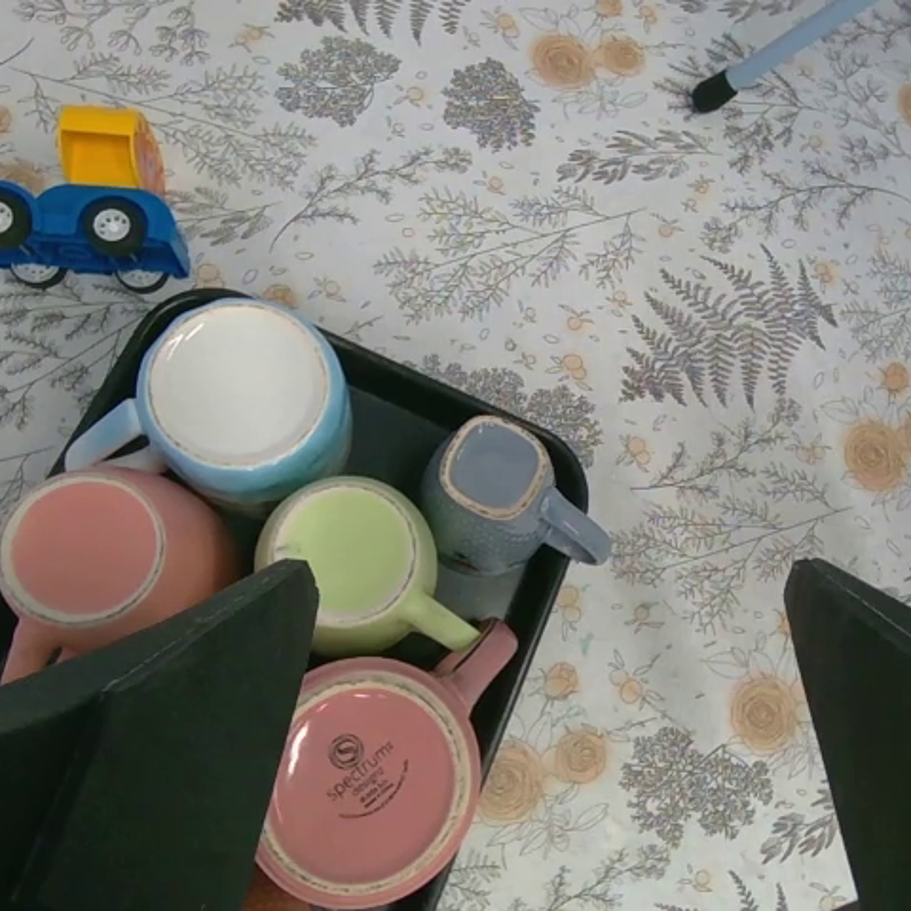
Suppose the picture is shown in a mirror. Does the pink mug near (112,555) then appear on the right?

yes

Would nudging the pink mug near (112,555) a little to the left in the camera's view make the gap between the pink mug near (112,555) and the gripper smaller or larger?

larger

